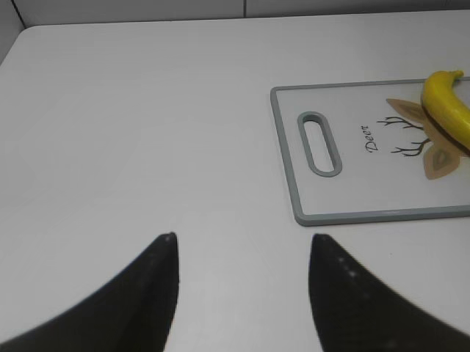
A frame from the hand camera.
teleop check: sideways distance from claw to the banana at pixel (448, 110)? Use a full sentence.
Lining my fingers up with the banana at pixel (448, 110) takes a sideways move of 25.6 centimetres to the right.
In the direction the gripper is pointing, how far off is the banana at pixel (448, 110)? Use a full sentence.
The axial distance from the jaws to the banana at pixel (448, 110) is 34.4 centimetres.
